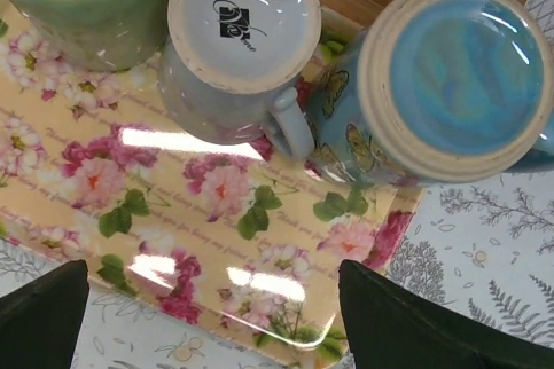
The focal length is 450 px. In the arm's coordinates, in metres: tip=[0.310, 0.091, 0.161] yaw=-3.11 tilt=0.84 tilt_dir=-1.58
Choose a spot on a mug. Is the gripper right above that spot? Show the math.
Mug: pixel (244, 6)
Where the gripper would land: (203, 232)
Offset right in the picture ≈ 0.015 m
Offset up in the picture ≈ 0.107 m
Picture right, in the arm's axes = (cos(yaw), sin(yaw)) = (cos(-3.11), sin(-3.11)) = (-1.000, -0.032)
Picture up, in the arm's axes = (-sin(yaw), cos(yaw)) = (0.032, -1.000)
Move = offset right × picture right + offset up × picture up = 0.015 × (-1.000, -0.032) + 0.107 × (0.032, -1.000) = (-0.012, -0.107) m
Target = tip + move = (0.310, 0.091) + (-0.012, -0.107) = (0.298, -0.016) m
Length of the move = √((-0.012)² + (-0.107)²) = 0.108 m
Lined up (within 0.02 m)? 0.108 ≥ 0.02, so no
